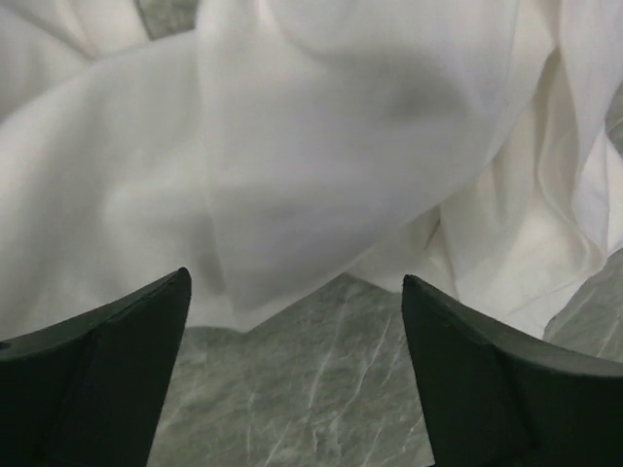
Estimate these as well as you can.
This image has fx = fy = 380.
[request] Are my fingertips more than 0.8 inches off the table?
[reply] Yep
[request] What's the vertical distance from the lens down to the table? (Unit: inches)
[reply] About 7.1 inches
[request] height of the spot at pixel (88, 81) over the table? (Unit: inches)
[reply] About 0.0 inches
